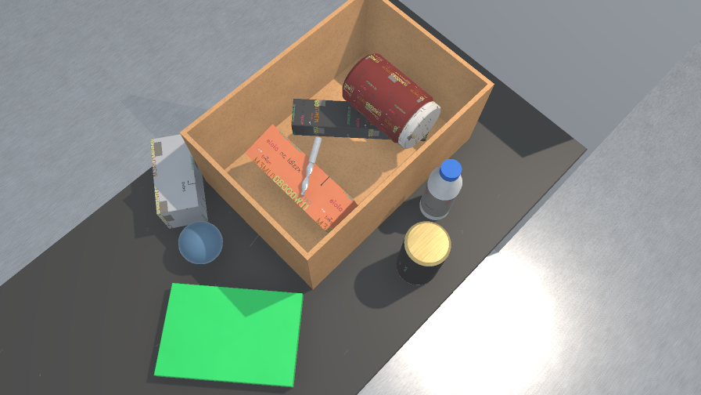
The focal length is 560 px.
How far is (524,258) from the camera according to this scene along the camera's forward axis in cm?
177.0

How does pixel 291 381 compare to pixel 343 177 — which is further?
pixel 343 177

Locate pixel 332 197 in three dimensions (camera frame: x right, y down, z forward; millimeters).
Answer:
(-26, -1, 809)

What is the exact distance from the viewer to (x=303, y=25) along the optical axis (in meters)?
2.09

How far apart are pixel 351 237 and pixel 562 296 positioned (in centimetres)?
114.4

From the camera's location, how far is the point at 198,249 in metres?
0.83

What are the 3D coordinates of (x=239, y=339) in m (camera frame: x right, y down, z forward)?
(-0.164, 0.209, 0.821)

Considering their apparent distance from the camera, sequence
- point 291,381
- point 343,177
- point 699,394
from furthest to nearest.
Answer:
point 699,394, point 343,177, point 291,381

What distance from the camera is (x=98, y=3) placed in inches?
82.97

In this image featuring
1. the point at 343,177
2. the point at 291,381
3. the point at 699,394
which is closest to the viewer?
the point at 291,381

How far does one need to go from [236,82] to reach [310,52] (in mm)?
1168

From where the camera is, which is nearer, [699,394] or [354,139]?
[354,139]

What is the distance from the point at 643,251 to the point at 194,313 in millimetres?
1510

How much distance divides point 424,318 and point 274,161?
332mm

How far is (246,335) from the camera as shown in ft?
2.70

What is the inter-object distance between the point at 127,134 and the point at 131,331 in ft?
3.99

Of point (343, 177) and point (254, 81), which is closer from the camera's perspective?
point (254, 81)

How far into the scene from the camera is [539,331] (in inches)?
66.31

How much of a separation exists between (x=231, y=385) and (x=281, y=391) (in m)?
0.07

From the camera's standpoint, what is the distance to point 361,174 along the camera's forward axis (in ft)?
3.11

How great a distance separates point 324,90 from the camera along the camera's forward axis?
1.01 meters

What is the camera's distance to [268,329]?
828 mm

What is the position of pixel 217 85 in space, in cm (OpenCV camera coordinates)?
(-47.4, -39.6, 198.3)
